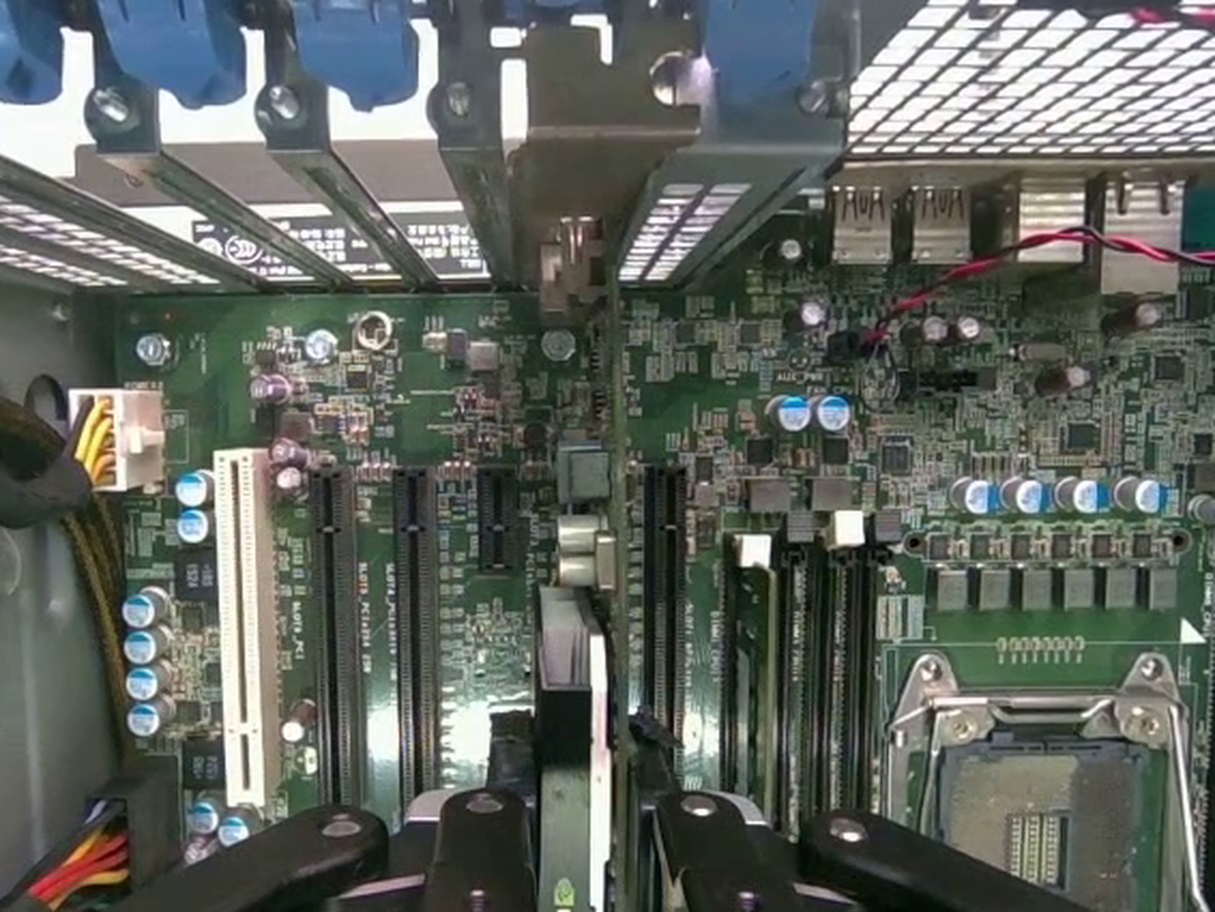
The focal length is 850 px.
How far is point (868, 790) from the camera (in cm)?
21.3
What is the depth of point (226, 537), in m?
0.202
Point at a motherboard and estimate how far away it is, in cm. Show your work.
Location: (898, 578)
Opposite edges: (130, 580), (1211, 608)
Apparent size = √((1211 − 130)² + (608 − 580)²) = 1081 px
Real size ≈ 27.2 cm
Depth = focal length × real size ÷ apparent size = 850 × 27.2 ÷ 1081 = 21.4 cm
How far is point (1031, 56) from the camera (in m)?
0.117
